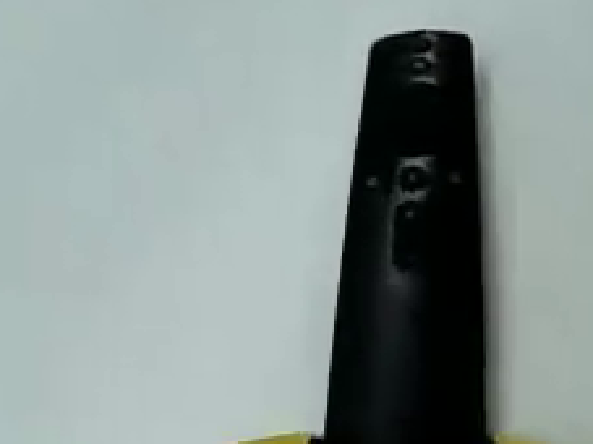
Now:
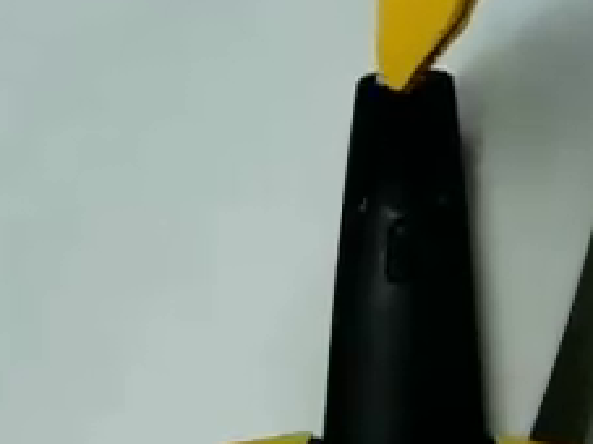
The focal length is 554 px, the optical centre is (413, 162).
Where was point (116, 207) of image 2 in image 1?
[239, 166]
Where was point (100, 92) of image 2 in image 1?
[188, 38]
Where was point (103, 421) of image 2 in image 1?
[271, 409]
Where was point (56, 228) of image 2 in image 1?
[167, 192]
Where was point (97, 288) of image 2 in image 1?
[236, 258]
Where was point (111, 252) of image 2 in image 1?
[243, 216]
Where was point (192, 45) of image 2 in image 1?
out of view
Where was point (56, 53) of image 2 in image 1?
out of view
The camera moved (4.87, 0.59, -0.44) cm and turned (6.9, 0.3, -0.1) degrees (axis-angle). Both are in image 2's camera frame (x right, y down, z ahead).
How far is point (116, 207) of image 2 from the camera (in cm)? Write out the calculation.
Match in image 1: (239, 166)
Lens distortion: too large to triangulate
Depth by eye ≈ 17.7 cm
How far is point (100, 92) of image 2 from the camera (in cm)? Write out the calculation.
Match in image 1: (188, 38)
Lens distortion: too large to triangulate
Depth by eye ≈ 22.6 cm
